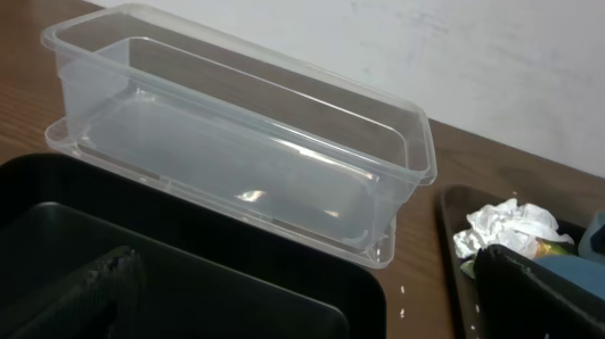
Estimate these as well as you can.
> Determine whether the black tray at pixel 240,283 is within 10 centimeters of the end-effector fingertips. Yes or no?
no
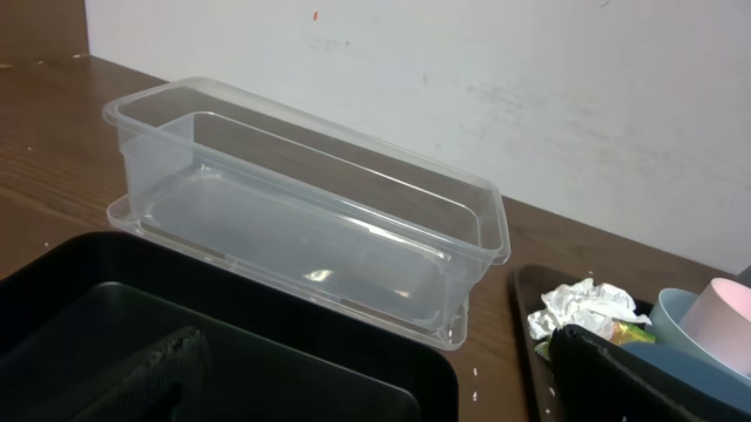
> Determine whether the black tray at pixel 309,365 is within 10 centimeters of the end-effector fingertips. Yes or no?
no
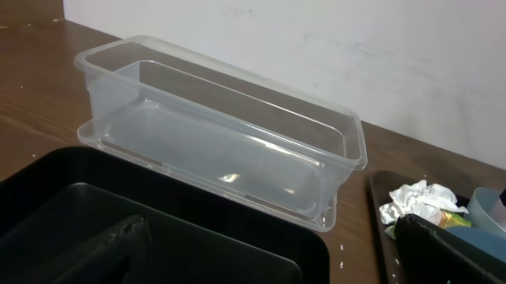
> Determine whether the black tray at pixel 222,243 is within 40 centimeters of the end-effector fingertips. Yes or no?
yes
